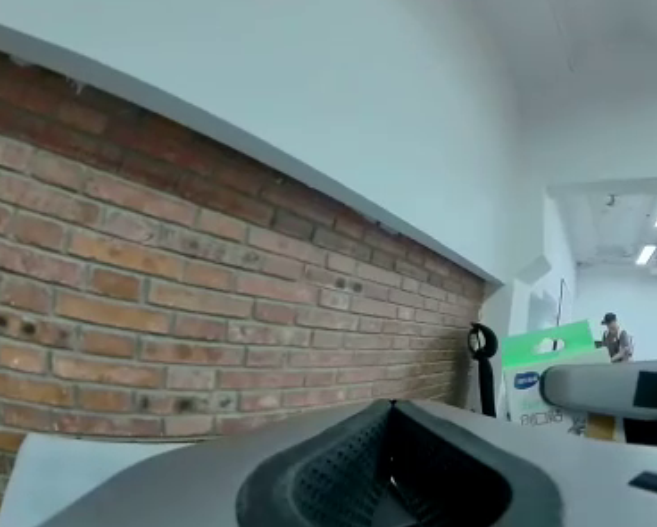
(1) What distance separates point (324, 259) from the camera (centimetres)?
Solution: 78.9
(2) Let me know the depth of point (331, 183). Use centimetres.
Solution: 65.7
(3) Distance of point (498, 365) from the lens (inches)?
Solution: 50.5
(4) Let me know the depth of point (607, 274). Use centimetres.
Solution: 394.4
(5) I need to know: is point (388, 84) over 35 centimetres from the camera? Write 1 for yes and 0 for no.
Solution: 1
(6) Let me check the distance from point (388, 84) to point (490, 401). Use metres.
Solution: 1.273
